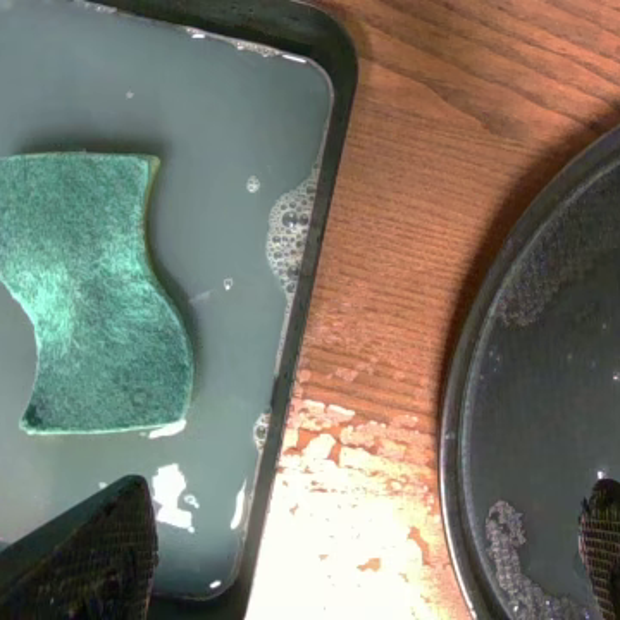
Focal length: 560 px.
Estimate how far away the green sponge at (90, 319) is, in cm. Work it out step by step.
Physical size ≈ 11.1 cm
Edges: (59, 152), (111, 431)
Size in the image = √((111 − 59)² + (431 − 152)²) = 284 px
Distance from the camera = focal length × physical size / size in the image = 560 × 11.1 / 284 = 21.9 cm
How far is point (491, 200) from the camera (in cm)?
27.6
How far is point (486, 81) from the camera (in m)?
0.272
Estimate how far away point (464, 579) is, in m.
0.272
